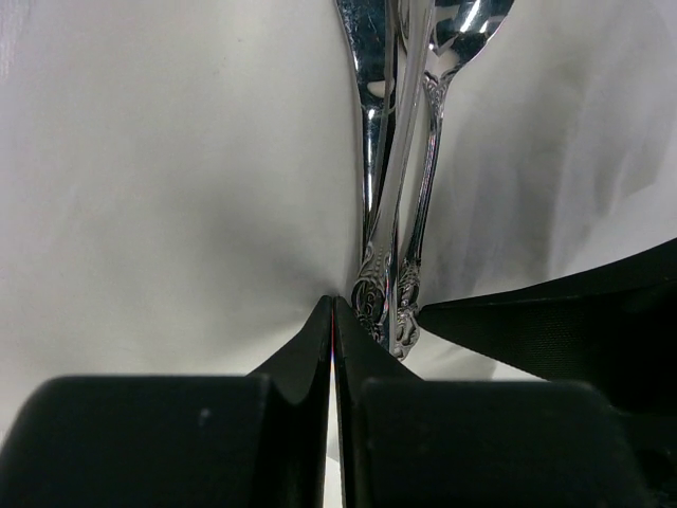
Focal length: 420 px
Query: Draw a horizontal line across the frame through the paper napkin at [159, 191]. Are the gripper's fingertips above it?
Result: no
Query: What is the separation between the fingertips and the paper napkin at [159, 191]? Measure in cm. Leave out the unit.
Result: 6.9
